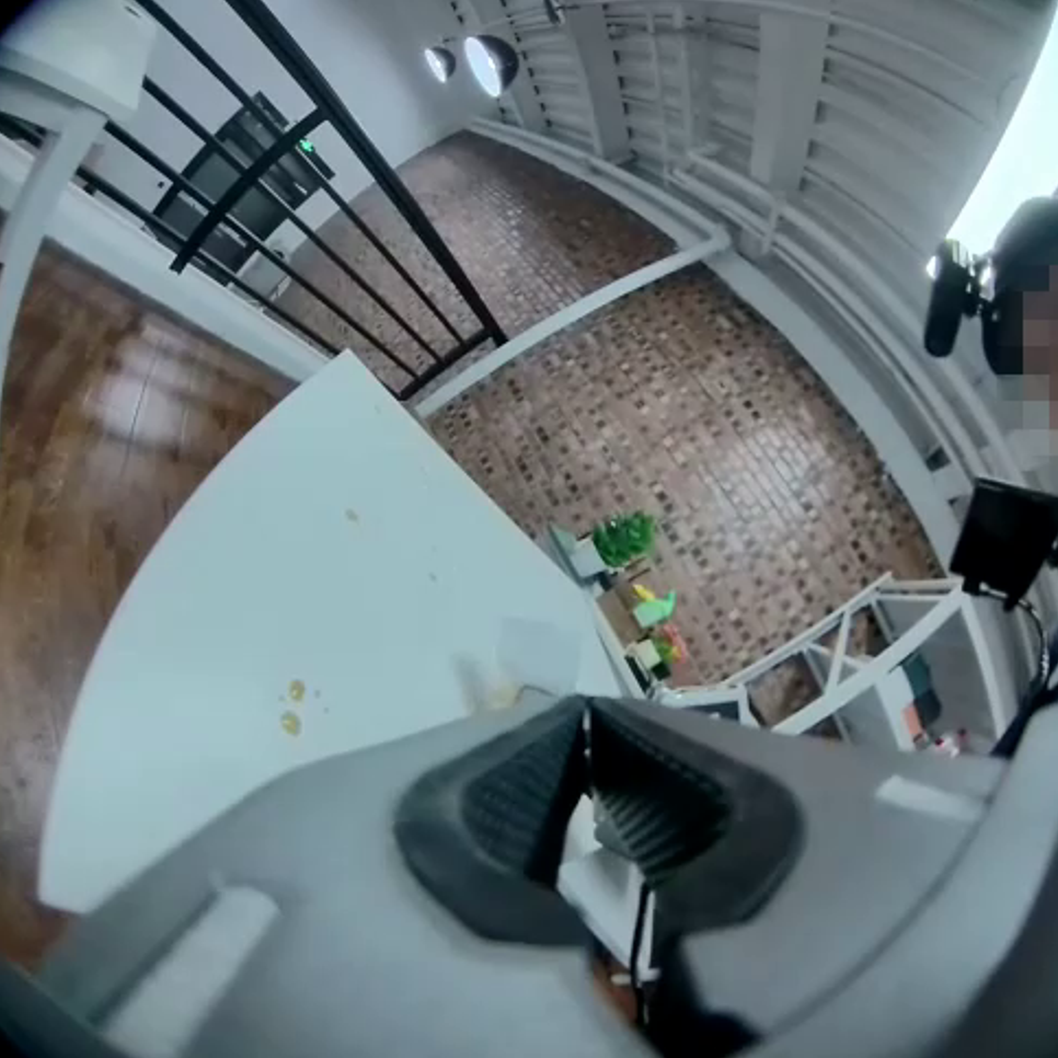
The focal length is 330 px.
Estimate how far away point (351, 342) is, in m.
2.364
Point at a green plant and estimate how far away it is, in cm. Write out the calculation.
Pixel: (625, 535)
Endpoints: (598, 553), (653, 520)
Size in pixels = sqrt((653 - 598)^2 + (553 - 520)^2) = 64 px
True size: about 18.7 cm
Distance = focal length * true size / size in pixels = 330 * 18.7 / 64 = 96.4 cm
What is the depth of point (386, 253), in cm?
107.9
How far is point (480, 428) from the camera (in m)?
1.887
